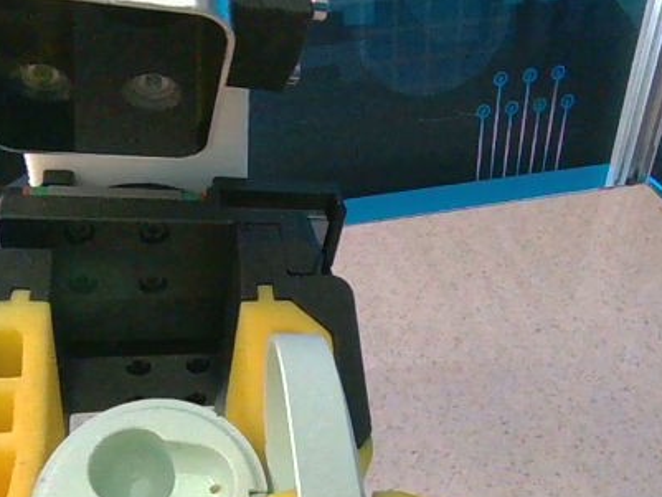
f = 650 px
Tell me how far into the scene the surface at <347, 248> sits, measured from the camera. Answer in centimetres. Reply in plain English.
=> Measured from the camera, the surface at <347, 248> is 73.6cm away.
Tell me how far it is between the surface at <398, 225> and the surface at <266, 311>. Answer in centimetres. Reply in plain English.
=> Taking depth into account, the surface at <398, 225> and the surface at <266, 311> are 63.6cm apart.
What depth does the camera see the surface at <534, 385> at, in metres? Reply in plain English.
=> From the viewpoint of this photo, the surface at <534, 385> is 0.555m away.
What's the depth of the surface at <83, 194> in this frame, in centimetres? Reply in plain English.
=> The z-distance from the camera to the surface at <83, 194> is 15.1cm.
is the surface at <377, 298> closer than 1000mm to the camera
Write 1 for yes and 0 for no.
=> 1
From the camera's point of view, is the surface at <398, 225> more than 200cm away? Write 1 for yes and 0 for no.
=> 0
